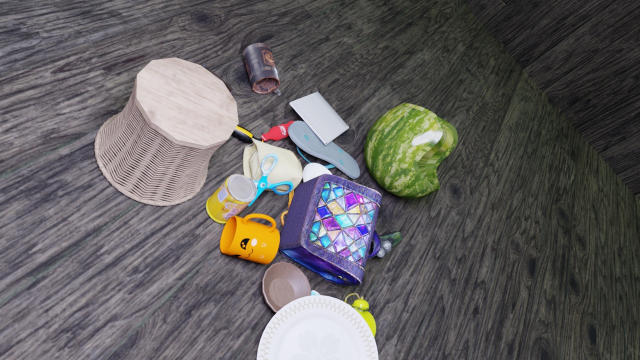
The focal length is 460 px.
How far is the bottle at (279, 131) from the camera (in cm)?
116.4
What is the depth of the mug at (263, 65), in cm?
122.6
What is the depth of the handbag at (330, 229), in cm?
101.5
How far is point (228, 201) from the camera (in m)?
0.900
